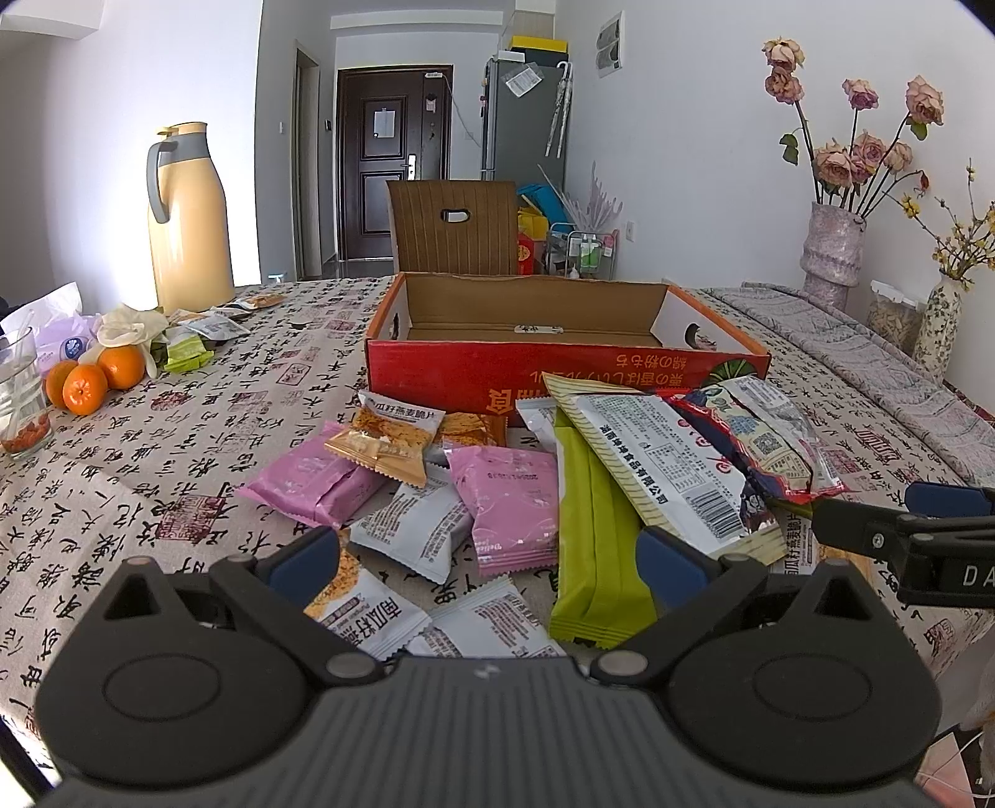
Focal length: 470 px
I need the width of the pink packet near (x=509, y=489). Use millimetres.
Looks like 49 millimetres.
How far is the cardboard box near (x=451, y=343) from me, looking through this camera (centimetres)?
About 32 centimetres from the camera.
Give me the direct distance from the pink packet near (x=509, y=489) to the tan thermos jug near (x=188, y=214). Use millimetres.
It's about 646 millimetres.
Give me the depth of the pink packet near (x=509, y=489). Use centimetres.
About 25 centimetres.
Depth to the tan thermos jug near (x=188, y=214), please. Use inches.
Depth: 21 inches.
